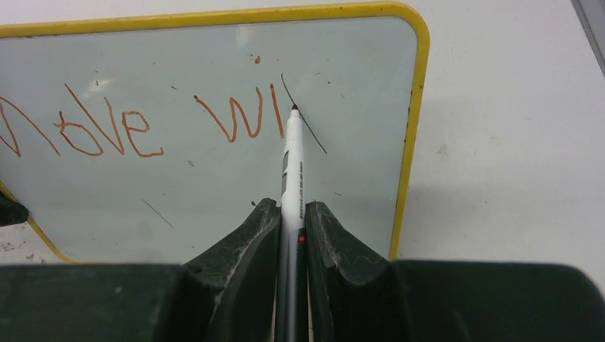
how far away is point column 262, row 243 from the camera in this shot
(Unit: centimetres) That's 9.1 centimetres.
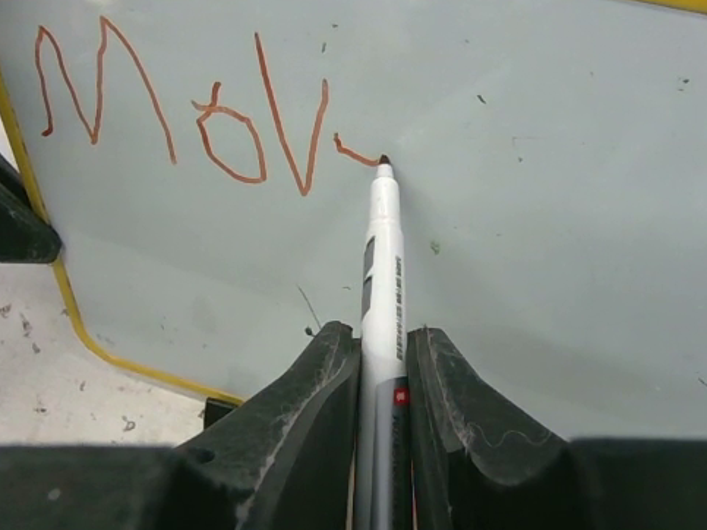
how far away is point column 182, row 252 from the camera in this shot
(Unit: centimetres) That's 24.7 centimetres.
